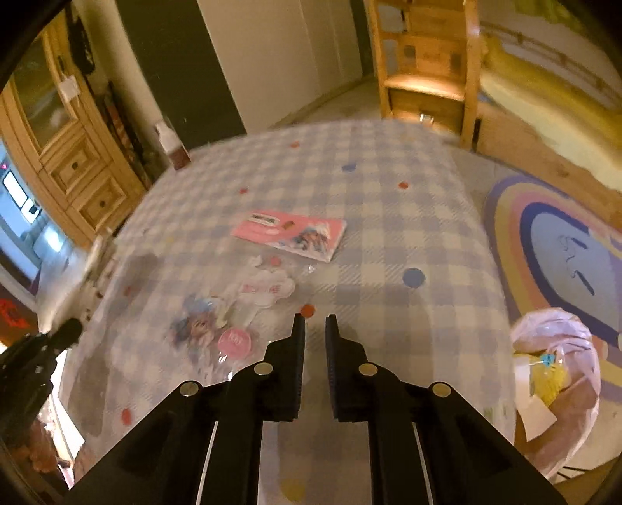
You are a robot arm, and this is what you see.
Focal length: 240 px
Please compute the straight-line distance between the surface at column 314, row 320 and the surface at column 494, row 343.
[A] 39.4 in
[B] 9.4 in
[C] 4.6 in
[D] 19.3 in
C
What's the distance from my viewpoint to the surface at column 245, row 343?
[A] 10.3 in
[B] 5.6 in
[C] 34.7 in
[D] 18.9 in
B
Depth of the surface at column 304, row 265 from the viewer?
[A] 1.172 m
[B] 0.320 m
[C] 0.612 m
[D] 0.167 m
D
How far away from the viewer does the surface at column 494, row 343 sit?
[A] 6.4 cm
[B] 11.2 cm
B
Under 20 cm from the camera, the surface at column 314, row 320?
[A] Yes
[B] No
A
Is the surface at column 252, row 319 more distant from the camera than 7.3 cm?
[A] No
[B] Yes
B
